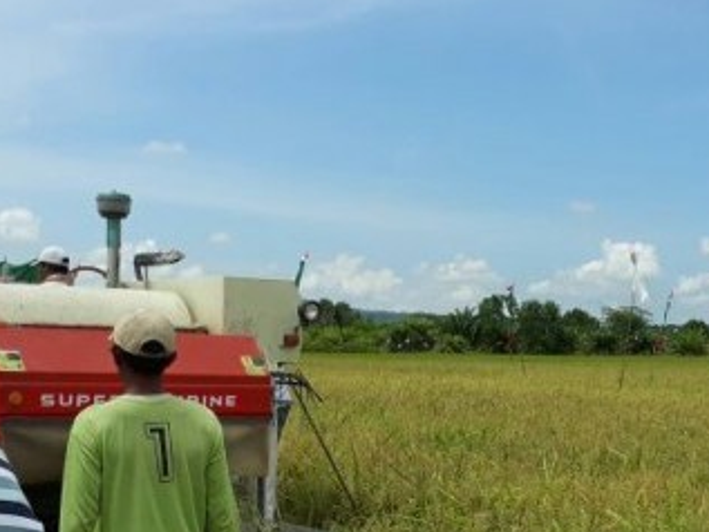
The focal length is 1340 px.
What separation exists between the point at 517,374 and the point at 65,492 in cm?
2369

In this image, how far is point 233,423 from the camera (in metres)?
6.82

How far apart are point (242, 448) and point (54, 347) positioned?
1058mm

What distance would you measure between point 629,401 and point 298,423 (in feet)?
20.6

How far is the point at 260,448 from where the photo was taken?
6943mm

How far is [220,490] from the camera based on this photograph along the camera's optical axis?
14.1ft

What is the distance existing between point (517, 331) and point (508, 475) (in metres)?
47.0

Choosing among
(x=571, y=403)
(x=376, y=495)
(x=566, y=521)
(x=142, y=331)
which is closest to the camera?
(x=142, y=331)

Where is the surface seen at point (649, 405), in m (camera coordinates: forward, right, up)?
(15.93, 3.57, -1.68)

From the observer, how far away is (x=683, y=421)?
13.3 metres

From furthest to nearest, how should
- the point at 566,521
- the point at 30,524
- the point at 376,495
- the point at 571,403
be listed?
the point at 571,403, the point at 376,495, the point at 566,521, the point at 30,524

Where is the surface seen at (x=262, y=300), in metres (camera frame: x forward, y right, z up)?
(7.80, -0.52, -0.21)

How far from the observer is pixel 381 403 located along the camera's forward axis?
55.1ft

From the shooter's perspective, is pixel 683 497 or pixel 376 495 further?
pixel 376 495

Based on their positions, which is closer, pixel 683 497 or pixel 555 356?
pixel 683 497

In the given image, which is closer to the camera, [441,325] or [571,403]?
[571,403]

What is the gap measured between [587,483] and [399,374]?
19.7m

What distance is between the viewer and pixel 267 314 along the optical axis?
7.83 metres

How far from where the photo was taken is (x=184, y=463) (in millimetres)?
4207

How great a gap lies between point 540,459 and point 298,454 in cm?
179

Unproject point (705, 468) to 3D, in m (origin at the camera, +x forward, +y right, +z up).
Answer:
(8.67, 2.32, -1.34)

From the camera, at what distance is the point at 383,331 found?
54.0 metres

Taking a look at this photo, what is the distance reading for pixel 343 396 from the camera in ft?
61.4
